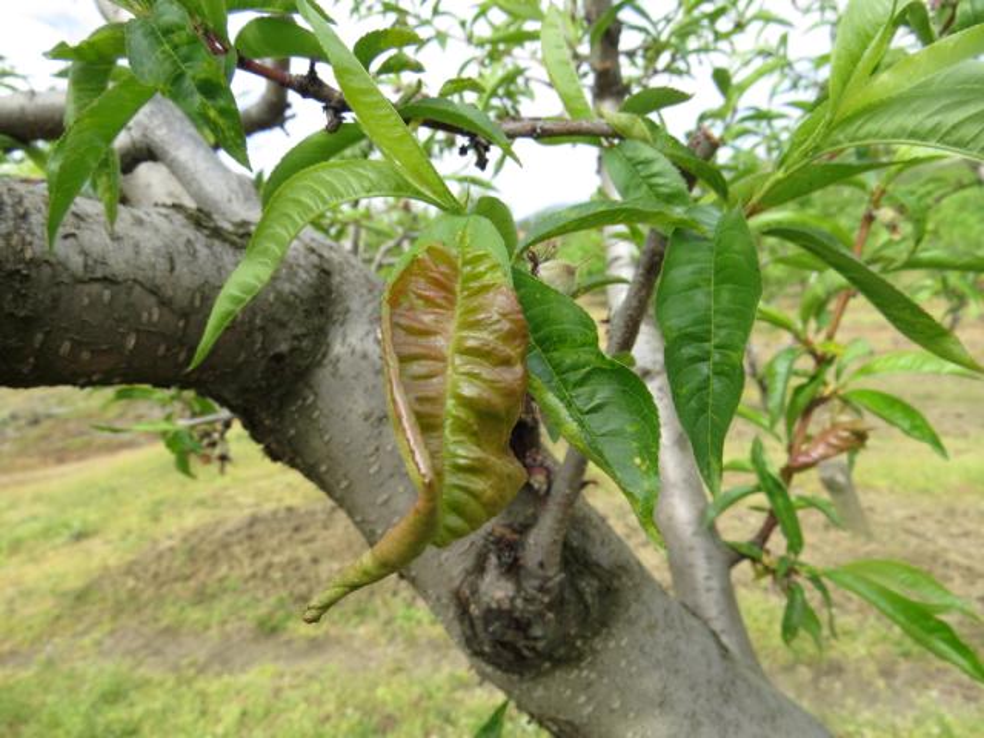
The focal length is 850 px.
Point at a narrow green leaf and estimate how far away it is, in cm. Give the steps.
Pixel: (709, 331)
Opposite edges: (712, 491), (724, 214)
Span in pixels = √((724 − 712)² + (491 − 214)²) = 277 px
Physical span ≈ 10.1 cm
Distance = focal length × physical span / span in pixels = 850 × 10.1 / 277 = 31.0 cm
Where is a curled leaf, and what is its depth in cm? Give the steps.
Pixel: (449, 392)
Opposite edges: (406, 565), (477, 217)
Span in pixels = √((477 − 406)² + (565 − 217)²) = 355 px
Physical span ≈ 10.3 cm
Distance = focal length × physical span / span in pixels = 850 × 10.3 / 355 = 24.7 cm
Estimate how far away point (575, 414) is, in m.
0.282
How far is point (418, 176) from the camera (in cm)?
29.0
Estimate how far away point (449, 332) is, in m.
0.255
